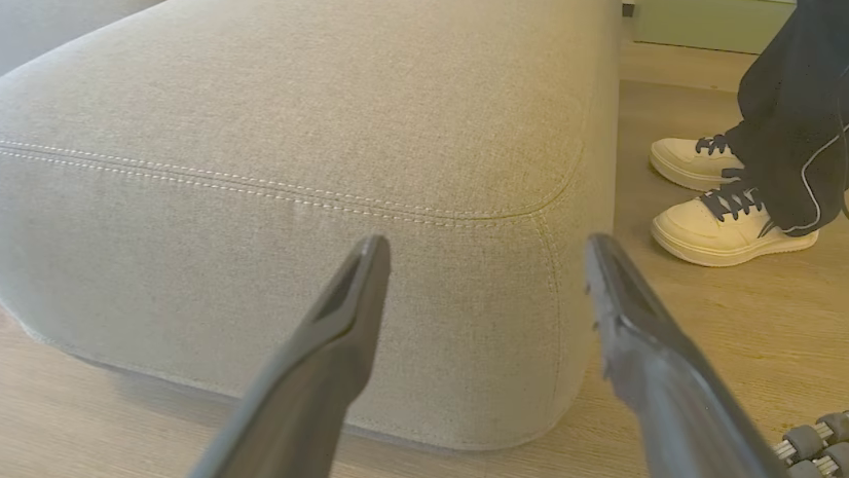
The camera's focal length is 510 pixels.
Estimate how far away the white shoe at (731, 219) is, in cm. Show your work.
Actual size ≈ 12.5 cm
Opposite edges: (724, 186), (742, 263)
Apparent size = √((742 − 724)² + (263 − 186)²) = 79 px
Distance = focal length × actual size ÷ apparent size = 510 × 12.5 ÷ 79 = 80.7 cm
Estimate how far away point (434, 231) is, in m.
0.322
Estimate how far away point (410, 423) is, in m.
0.411
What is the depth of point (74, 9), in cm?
74.0
